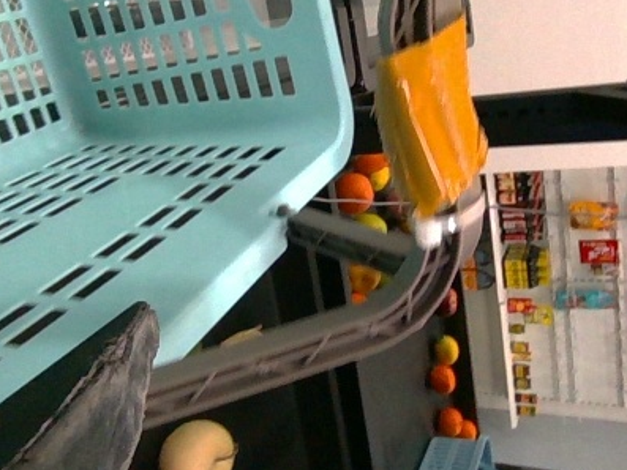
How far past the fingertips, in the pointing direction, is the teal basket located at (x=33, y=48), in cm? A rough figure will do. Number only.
32
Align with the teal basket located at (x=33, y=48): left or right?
left
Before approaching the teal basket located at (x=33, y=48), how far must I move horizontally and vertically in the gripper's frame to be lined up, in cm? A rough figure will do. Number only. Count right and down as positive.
[-21, 5]
